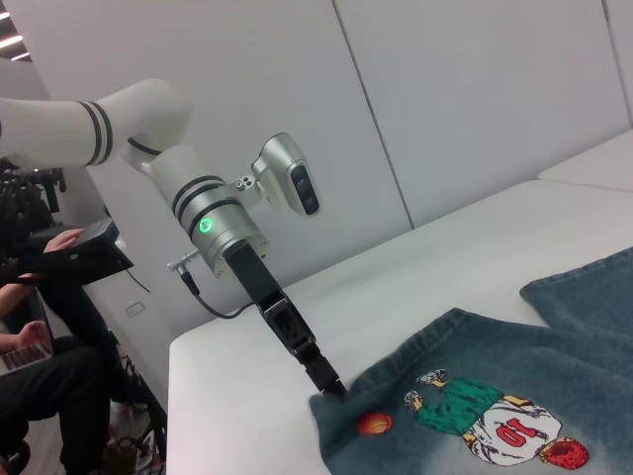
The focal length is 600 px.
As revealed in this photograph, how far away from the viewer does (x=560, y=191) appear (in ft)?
2.777

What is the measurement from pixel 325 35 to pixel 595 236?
451mm

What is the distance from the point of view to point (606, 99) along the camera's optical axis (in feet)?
3.151

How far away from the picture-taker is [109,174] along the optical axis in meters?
0.834

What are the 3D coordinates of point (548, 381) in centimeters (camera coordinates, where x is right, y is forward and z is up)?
(16.8, 45.0, -10.6)

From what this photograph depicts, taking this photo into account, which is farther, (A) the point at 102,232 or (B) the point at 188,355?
(A) the point at 102,232

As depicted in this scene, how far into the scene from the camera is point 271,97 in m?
0.856

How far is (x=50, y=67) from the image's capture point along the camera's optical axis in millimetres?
793

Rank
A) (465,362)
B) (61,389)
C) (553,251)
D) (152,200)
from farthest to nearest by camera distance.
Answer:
(61,389)
(152,200)
(553,251)
(465,362)

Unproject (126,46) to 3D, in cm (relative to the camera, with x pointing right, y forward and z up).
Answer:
(-26.2, 80.3, 25.6)

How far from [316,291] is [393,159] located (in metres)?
0.240

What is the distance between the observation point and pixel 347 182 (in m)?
0.910

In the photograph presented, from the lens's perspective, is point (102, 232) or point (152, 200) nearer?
point (152, 200)

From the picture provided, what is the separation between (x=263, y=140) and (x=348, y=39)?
18.8 cm

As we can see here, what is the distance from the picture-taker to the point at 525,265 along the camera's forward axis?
25.89 inches

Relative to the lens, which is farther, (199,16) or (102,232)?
(102,232)

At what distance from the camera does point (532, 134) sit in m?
0.952

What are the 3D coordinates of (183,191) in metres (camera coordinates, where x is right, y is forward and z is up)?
(-0.120, 0.517, 0.041)

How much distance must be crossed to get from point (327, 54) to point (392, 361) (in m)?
0.486

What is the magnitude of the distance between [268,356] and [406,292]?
0.588 ft

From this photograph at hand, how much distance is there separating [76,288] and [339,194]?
0.907m

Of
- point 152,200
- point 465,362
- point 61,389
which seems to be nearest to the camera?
point 465,362

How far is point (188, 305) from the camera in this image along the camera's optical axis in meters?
0.901
